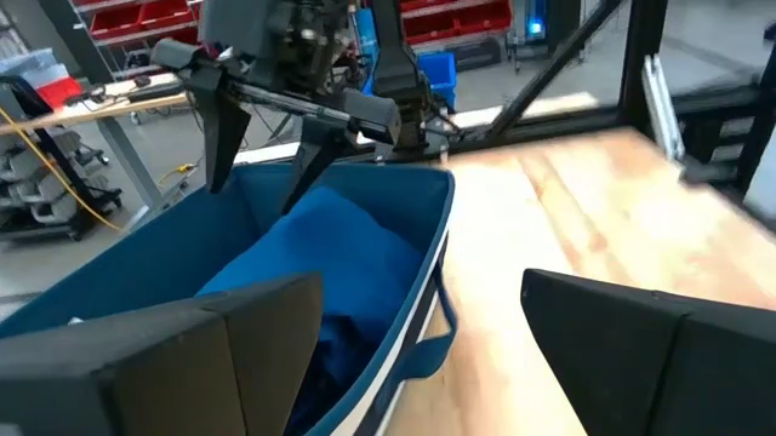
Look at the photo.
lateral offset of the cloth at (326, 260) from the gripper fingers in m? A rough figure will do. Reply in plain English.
That's 0.06 m left.
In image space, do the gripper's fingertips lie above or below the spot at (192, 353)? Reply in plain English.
In the photo, the gripper's fingertips are above the spot at (192, 353).
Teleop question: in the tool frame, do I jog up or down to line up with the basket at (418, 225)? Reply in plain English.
Move the gripper down.
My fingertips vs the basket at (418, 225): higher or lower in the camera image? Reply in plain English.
The fingertips are lower in the camera image.
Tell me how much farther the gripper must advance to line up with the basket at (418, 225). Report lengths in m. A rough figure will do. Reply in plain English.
That'd be 0.25 m.
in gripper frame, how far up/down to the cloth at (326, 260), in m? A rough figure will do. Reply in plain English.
Move the gripper 0.08 m down.
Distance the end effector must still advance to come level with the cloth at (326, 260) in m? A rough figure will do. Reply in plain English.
About 0.18 m along the axis.
